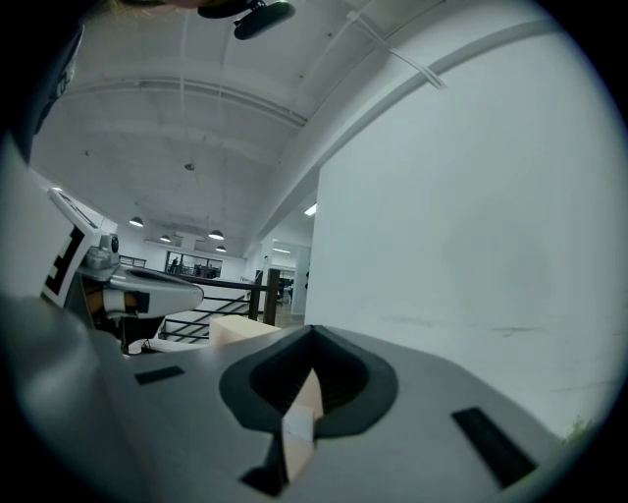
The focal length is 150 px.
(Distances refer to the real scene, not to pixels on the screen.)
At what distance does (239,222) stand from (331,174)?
553.2 centimetres

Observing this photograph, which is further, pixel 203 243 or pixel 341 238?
pixel 203 243

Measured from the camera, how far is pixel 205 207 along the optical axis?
14.633 feet

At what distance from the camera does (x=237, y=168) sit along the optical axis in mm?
3070

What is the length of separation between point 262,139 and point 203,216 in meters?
4.247

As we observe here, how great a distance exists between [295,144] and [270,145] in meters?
0.848

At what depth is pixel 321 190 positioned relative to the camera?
1146mm

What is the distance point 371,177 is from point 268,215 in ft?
7.837

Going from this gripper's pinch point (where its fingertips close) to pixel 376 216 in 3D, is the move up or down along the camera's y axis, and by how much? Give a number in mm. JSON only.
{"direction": "up", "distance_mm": 207}

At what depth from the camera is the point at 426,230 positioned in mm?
428

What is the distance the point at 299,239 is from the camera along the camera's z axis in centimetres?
522.3

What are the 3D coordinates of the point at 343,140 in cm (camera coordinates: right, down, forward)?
(21.0, -82.9, 95.6)

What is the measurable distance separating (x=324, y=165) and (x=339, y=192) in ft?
1.519

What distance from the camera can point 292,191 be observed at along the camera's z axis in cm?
171.6

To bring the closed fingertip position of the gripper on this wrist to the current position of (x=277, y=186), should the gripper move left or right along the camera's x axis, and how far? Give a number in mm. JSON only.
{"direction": "left", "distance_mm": 718}

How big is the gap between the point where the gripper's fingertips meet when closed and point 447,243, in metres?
0.485

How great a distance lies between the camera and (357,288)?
0.644 metres

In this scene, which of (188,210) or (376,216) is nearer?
(376,216)

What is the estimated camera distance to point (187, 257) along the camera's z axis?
15.828ft

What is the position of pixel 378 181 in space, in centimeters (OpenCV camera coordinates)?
(30.1, -33.8, 64.8)

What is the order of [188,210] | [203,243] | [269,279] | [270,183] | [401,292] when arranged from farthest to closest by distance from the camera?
[203,243] → [188,210] → [270,183] → [269,279] → [401,292]

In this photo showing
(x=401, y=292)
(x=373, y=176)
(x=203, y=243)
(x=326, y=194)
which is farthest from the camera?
(x=203, y=243)

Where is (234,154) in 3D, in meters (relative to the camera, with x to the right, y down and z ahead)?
(-1.787, -2.096, 2.647)

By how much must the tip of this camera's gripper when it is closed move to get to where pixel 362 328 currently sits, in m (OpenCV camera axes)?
(0.203, 0.275, 0.461)

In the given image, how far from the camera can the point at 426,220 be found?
432mm

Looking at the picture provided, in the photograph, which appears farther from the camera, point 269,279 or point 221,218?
point 221,218

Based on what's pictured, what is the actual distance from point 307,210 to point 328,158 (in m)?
2.962
